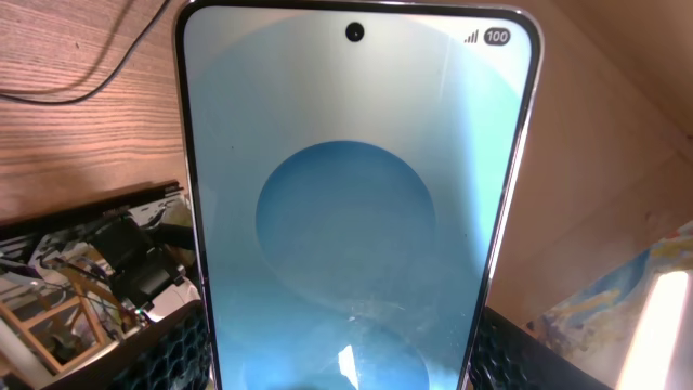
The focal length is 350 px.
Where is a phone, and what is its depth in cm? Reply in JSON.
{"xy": [357, 101], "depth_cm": 6.9}
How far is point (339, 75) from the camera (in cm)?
6.8
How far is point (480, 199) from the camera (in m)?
0.076
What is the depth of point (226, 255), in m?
0.083
